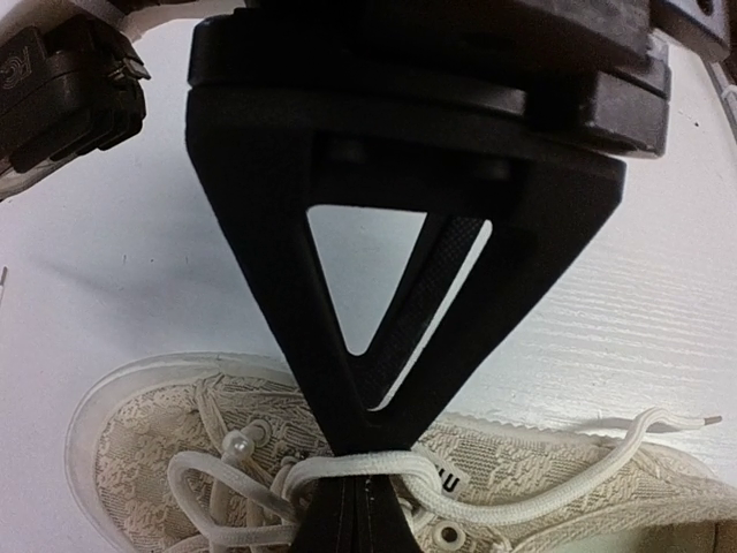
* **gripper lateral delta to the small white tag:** Right 23 mm.
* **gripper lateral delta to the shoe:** Left 66 mm.
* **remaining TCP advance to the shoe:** 22 mm.
